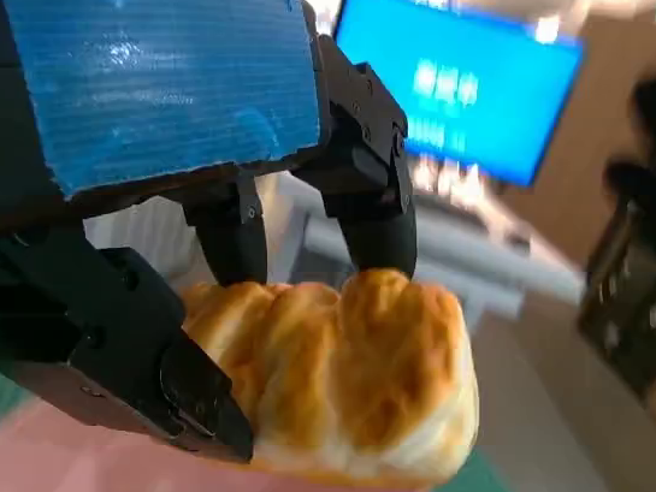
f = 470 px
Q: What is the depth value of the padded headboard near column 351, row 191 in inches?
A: Padded headboard not visible.
